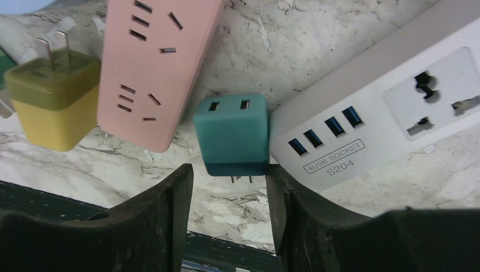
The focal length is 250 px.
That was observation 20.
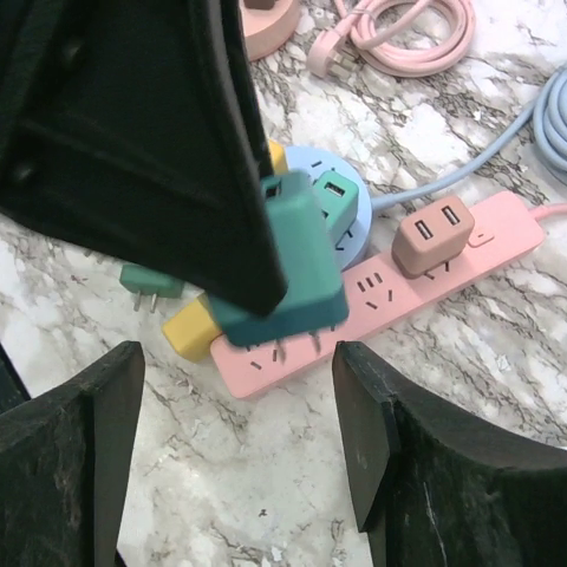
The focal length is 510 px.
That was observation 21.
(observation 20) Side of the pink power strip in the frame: left.
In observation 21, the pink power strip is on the right.
